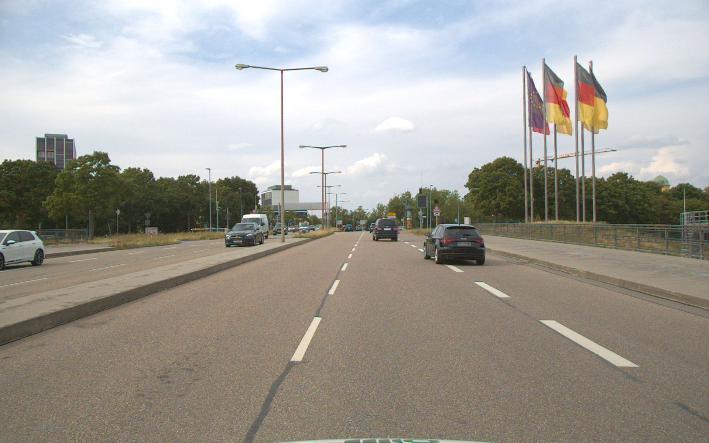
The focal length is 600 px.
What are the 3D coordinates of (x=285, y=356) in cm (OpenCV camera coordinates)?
(-82, 145, 657)

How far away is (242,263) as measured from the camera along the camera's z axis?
20.2 metres

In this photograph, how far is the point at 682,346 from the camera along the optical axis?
7335 millimetres

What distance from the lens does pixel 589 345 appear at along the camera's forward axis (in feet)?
23.9

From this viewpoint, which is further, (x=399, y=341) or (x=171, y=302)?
(x=171, y=302)

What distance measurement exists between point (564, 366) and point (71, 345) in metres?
5.59

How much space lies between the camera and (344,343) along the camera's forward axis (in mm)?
7298

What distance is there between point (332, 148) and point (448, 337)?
211 ft

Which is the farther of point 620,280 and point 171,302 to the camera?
point 620,280

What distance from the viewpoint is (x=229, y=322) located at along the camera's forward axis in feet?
28.5

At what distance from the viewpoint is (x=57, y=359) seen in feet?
20.7

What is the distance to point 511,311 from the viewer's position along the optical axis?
1016 centimetres

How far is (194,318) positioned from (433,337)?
366 centimetres

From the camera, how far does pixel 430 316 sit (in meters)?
9.40

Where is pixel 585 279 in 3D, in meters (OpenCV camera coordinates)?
(6.04, 1.57, 15.97)

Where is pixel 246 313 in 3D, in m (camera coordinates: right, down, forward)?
(-1.85, 1.47, 9.65)

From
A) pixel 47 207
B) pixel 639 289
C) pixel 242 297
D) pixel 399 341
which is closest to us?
pixel 399 341

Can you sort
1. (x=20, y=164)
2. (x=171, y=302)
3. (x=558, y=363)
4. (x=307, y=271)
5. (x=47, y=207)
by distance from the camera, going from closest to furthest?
1. (x=558, y=363)
2. (x=171, y=302)
3. (x=307, y=271)
4. (x=47, y=207)
5. (x=20, y=164)

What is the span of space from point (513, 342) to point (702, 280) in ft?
27.2

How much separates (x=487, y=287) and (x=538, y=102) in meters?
64.4

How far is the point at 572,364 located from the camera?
6.37 metres

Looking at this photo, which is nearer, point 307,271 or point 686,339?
point 686,339

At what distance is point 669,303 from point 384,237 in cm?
3452
